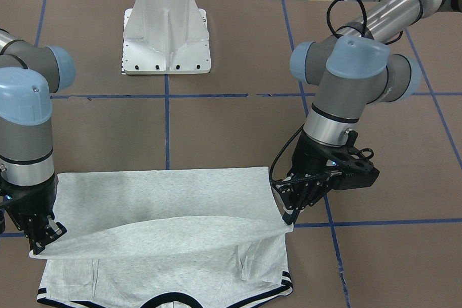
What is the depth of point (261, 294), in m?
0.773
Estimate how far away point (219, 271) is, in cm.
79.3
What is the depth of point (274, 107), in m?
1.009
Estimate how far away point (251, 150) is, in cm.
93.8
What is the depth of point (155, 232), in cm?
74.8
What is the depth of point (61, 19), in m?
1.112
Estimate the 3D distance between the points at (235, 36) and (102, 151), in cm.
57.8
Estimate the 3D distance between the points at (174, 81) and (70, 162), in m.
0.380
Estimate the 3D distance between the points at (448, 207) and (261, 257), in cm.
51.7
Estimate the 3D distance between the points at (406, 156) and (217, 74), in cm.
57.9
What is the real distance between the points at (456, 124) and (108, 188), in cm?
100.4
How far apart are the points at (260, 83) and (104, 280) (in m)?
0.700
